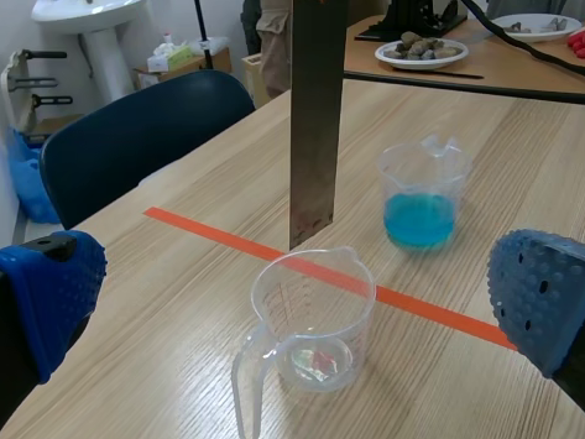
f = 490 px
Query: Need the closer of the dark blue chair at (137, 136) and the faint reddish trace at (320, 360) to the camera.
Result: the faint reddish trace
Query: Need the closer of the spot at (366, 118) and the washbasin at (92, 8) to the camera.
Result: the spot at (366, 118)
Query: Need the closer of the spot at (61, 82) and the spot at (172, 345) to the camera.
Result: the spot at (172, 345)
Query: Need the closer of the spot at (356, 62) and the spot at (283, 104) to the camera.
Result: the spot at (283, 104)
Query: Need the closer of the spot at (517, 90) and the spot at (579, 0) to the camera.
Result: the spot at (517, 90)
